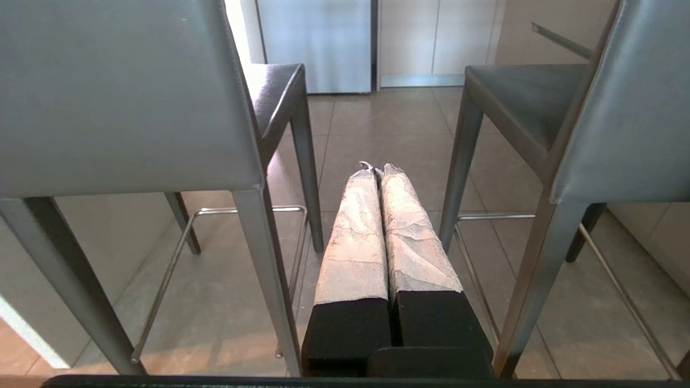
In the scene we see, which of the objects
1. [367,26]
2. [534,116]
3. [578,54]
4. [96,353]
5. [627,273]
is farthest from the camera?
[367,26]

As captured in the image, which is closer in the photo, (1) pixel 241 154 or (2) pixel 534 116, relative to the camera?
(1) pixel 241 154

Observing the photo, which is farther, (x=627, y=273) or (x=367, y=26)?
(x=367, y=26)

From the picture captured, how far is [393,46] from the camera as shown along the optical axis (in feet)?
6.946

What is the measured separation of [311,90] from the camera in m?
2.208

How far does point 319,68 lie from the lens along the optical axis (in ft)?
6.972

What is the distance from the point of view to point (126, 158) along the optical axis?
16.06 inches

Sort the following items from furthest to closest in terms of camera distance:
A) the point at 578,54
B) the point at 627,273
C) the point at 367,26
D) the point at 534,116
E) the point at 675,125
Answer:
the point at 367,26 → the point at 578,54 → the point at 627,273 → the point at 534,116 → the point at 675,125

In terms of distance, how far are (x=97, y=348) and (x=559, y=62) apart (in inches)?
72.13

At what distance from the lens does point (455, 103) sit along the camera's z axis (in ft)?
6.670

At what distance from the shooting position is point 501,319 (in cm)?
88.7

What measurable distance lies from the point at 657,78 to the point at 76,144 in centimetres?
60.9

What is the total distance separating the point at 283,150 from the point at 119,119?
1.299m

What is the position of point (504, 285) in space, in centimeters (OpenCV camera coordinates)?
(44.1, 24.5, 97.2)

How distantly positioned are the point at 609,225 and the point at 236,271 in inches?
47.17

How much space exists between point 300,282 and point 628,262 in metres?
0.959

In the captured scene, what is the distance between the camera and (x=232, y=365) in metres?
0.811

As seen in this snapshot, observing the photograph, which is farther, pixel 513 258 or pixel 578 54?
pixel 578 54

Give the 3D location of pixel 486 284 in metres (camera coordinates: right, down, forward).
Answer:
(0.393, 0.243, 0.979)

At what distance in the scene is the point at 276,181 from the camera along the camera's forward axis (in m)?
1.446

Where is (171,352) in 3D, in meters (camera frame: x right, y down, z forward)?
(-0.427, 0.374, 0.839)

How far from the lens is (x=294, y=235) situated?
117.2cm

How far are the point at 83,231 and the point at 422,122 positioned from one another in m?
1.537
